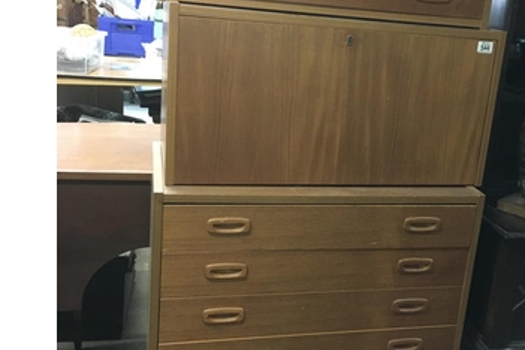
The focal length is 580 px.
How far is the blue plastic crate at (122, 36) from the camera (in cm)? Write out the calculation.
Edge pixels: (97, 26), (154, 26)
True span ~ 36.7 cm
Span in pixels = 154 - 97 = 57 px
Depth = focal length * true span / span in pixels = 580 * 36.7 / 57 = 373.4 cm
